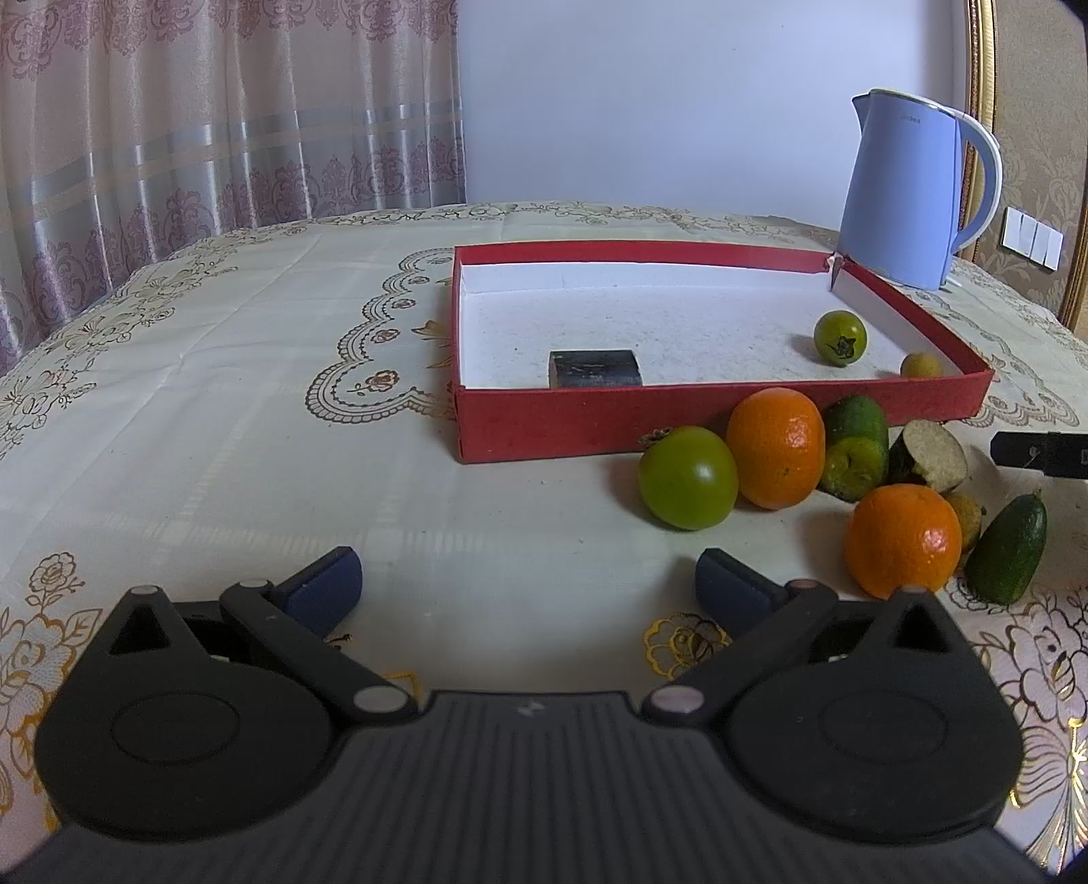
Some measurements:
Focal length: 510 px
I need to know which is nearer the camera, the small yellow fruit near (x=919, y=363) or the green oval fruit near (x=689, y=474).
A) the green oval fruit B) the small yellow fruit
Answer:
A) the green oval fruit
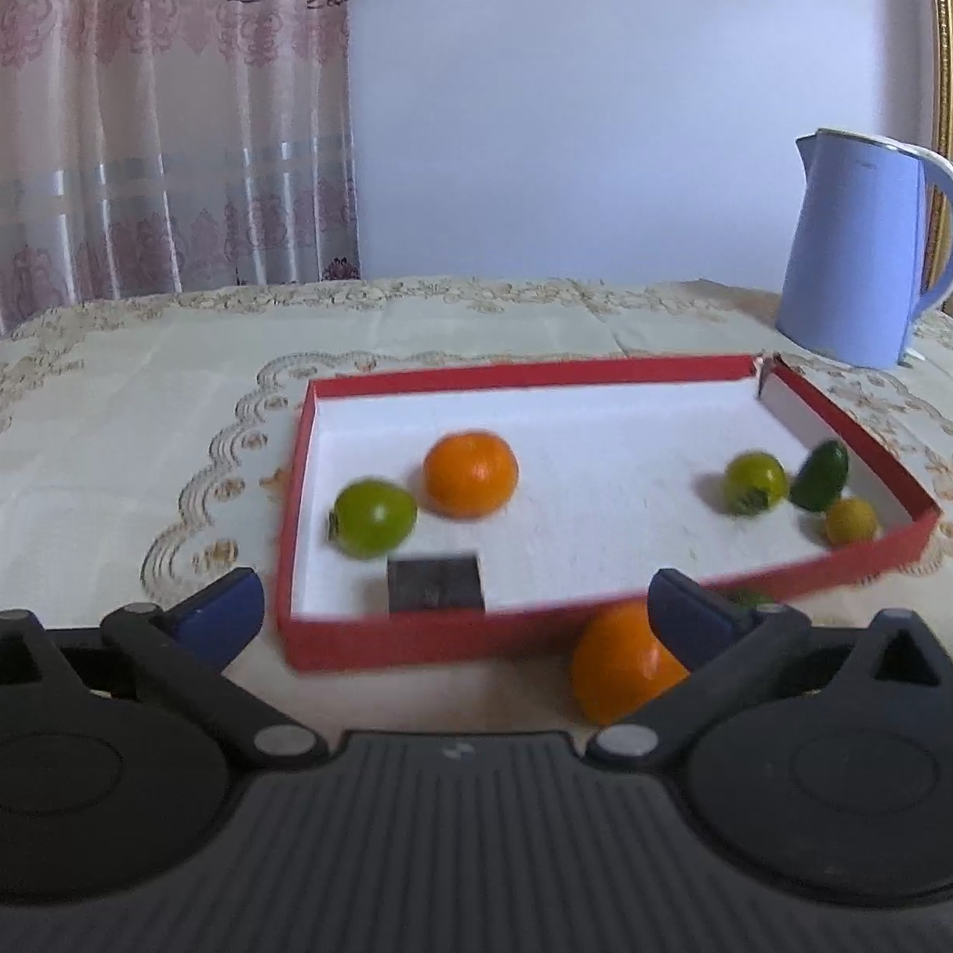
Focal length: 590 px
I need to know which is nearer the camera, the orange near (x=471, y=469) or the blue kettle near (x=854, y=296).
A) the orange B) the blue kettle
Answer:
A) the orange
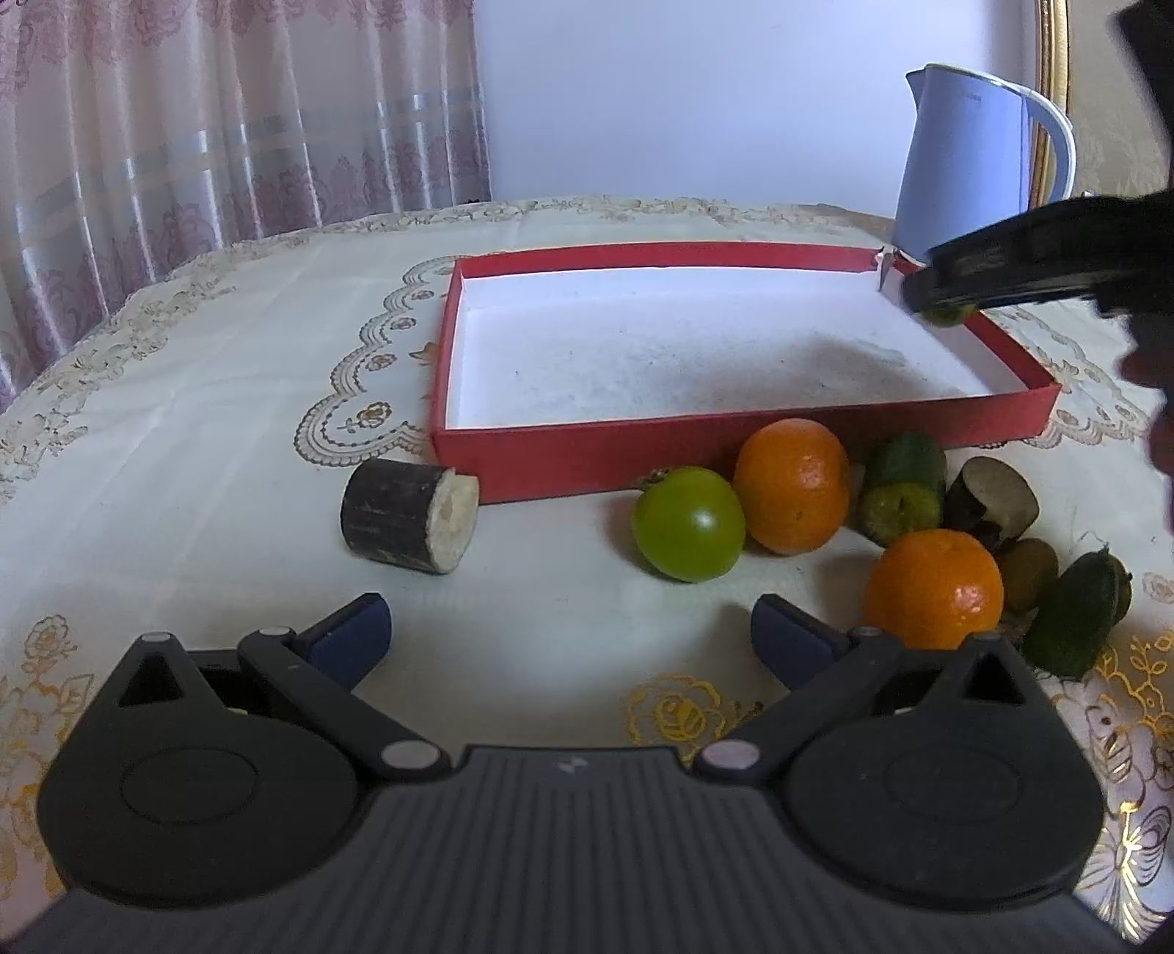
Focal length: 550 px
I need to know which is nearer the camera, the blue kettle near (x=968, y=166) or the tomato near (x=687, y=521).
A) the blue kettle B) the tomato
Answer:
B) the tomato
